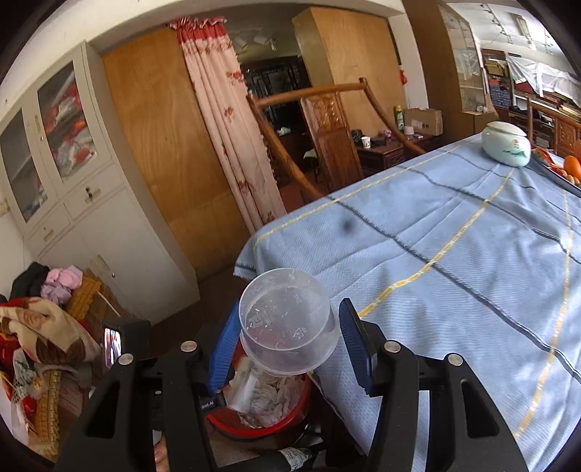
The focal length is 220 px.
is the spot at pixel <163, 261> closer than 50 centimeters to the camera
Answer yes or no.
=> no
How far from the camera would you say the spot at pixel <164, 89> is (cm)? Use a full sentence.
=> From where the picture was taken, the spot at pixel <164, 89> is about 99.0 centimeters away.
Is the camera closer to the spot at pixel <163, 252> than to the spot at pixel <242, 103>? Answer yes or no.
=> yes
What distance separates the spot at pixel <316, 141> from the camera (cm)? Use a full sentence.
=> Measured from the camera, the spot at pixel <316, 141> is 76.8 centimeters away.
